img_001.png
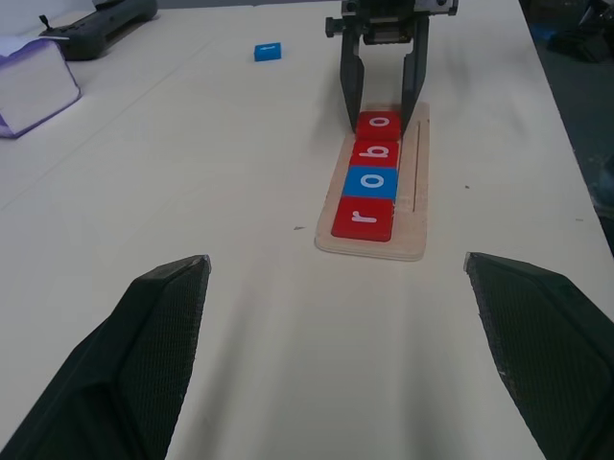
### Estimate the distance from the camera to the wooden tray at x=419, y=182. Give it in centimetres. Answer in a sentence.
The depth of the wooden tray at x=419, y=182 is 27.8 cm.

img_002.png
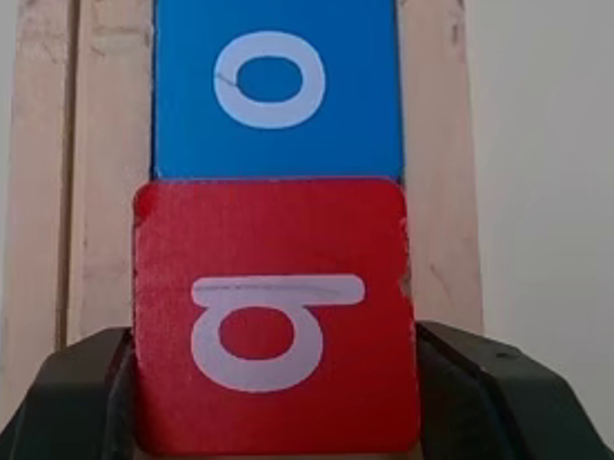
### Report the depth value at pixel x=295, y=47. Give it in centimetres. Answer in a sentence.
Seen from the camera, pixel x=295, y=47 lies at a depth of 10.9 cm.

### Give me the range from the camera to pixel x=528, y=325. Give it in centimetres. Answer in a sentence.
The distance between the lens and pixel x=528, y=325 is 11.5 cm.

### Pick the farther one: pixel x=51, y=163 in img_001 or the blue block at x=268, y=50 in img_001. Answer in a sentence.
Comparing the blue block at x=268, y=50 in img_001 and pixel x=51, y=163 in img_001, the more distant object is the blue block at x=268, y=50 in img_001.

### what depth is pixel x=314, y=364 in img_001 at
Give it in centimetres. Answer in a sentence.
Along the camera's viewing axis, pixel x=314, y=364 in img_001 is 19.0 cm out.

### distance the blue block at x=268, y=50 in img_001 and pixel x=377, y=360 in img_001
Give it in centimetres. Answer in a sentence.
In the real scene, the blue block at x=268, y=50 in img_001 and pixel x=377, y=360 in img_001 are separated by 41.7 cm, point to point.

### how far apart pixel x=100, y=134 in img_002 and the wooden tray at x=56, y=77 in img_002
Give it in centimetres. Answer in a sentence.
From pixel x=100, y=134 in img_002 to the wooden tray at x=56, y=77 in img_002 it is 1.0 cm.

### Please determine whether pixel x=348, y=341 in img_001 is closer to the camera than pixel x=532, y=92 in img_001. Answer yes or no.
yes

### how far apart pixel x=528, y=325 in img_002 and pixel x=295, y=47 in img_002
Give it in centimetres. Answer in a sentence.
A straight line from pixel x=528, y=325 in img_002 to pixel x=295, y=47 in img_002 would be 4.6 cm long.

